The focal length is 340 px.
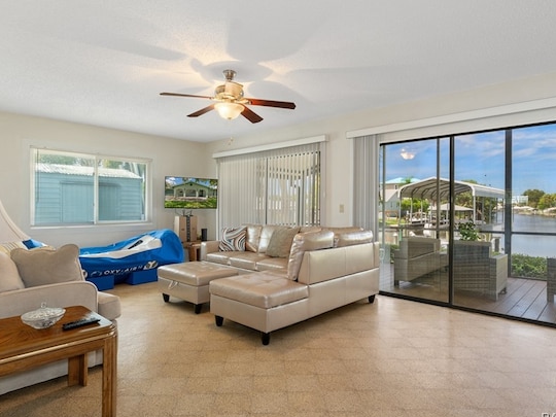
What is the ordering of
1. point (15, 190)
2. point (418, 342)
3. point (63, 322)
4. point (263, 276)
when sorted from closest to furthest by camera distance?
point (63, 322) → point (418, 342) → point (263, 276) → point (15, 190)

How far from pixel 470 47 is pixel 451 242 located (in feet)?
7.05

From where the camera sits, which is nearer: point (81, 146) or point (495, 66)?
point (495, 66)

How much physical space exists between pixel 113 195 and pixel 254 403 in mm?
5144

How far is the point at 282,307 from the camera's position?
115 inches

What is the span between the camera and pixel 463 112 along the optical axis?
147 inches

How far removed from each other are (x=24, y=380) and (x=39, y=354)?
0.73m

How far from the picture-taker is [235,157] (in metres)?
6.54

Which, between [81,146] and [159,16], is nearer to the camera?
[159,16]

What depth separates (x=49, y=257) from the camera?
7.65 feet

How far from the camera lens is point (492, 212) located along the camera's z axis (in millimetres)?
3644

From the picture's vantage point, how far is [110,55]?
2988mm

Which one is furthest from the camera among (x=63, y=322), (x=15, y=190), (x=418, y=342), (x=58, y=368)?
(x=15, y=190)

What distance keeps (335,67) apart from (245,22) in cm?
108

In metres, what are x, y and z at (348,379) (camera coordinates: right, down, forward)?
(0.48, 1.17, 2.28)

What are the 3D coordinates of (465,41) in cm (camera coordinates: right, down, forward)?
(150, -133, 265)

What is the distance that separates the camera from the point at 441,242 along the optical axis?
4.03 metres

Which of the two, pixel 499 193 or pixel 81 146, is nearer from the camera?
pixel 499 193

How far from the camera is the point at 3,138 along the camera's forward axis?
192 inches

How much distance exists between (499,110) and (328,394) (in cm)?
328

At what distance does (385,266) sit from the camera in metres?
4.57

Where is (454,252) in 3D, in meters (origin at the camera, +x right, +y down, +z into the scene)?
(2.09, 0.52, 3.91)

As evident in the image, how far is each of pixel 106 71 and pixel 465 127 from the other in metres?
3.85
